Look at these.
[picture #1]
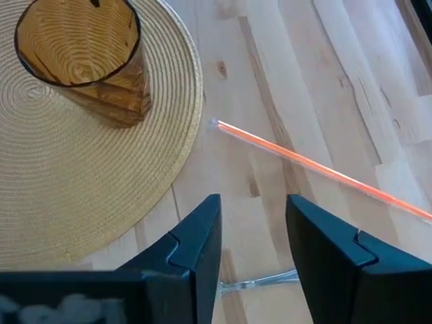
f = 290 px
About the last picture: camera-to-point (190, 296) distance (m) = 0.06
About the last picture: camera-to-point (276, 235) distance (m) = 0.29
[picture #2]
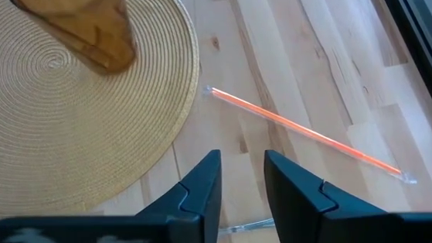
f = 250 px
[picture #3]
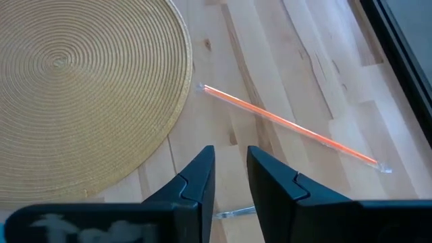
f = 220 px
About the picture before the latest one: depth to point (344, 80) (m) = 0.34
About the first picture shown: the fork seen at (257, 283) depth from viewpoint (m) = 0.28
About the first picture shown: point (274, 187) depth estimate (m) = 0.31
